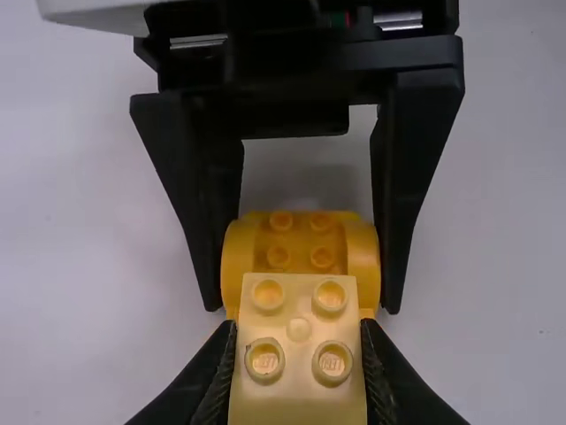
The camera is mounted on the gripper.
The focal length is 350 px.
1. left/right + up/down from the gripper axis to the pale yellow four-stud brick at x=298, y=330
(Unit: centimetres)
right 0.2 / up 0.5
